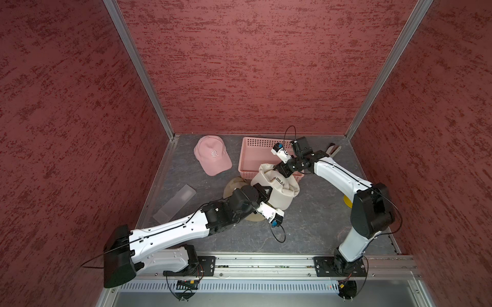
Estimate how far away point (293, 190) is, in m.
0.77
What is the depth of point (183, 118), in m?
1.17
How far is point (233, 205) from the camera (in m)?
0.53
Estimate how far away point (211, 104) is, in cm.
108.5
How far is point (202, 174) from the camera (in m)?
1.04
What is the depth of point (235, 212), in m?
0.53
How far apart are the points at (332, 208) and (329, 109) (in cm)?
57.9
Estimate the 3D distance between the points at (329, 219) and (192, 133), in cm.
97.9
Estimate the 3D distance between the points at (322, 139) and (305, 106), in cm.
26.3
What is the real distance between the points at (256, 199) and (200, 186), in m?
0.56
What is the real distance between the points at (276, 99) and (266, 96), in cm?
6.3
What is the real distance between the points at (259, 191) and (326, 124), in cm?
80.1
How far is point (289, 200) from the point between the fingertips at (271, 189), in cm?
10.0
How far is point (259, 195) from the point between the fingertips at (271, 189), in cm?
10.3
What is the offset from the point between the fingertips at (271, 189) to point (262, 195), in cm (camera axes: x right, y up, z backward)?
-4.1, -0.2, 9.9
